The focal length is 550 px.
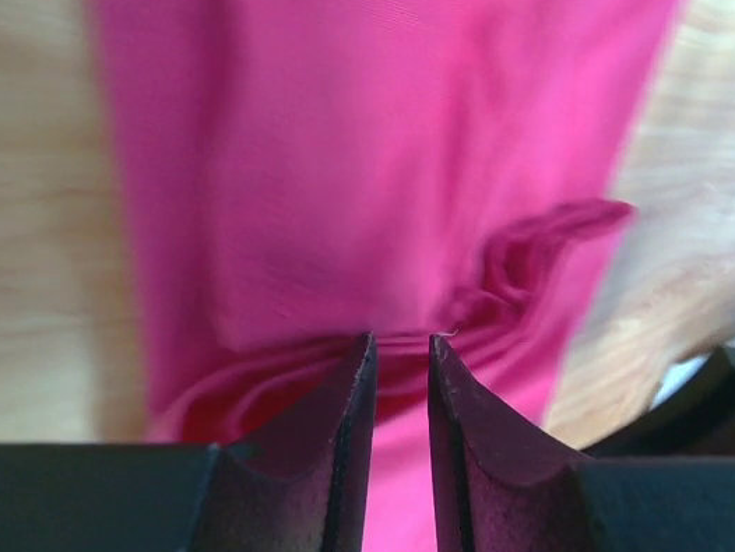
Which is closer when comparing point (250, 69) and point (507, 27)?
point (250, 69)

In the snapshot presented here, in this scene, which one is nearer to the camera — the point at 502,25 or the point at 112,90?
the point at 112,90

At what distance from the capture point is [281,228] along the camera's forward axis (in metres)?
0.138

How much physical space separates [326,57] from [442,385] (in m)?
0.077

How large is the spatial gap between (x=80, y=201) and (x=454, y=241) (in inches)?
4.27

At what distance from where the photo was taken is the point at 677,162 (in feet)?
0.939

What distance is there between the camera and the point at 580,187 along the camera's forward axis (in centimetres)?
22.0

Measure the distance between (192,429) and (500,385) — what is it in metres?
0.124

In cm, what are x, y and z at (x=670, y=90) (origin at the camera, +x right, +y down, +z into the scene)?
(14.0, -8.6, 24.0)

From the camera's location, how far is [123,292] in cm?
12.9

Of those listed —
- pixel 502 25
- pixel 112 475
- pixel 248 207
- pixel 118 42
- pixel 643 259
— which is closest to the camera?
pixel 112 475

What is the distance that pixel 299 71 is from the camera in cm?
12.2

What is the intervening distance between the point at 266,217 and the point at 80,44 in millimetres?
51

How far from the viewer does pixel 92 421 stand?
0.142m

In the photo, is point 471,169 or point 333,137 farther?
point 471,169

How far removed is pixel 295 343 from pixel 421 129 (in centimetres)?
6.9

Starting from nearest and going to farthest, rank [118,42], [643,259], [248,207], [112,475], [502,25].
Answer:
[112,475], [118,42], [248,207], [502,25], [643,259]

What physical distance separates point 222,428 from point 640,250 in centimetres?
26.8

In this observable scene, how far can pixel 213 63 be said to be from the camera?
0.367ft

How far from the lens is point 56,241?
115mm

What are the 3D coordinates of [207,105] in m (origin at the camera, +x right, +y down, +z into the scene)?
(-0.033, -0.036, 0.115)

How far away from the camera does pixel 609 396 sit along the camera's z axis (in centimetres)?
43.7

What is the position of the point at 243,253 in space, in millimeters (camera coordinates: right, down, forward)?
(-30, -6, 136)
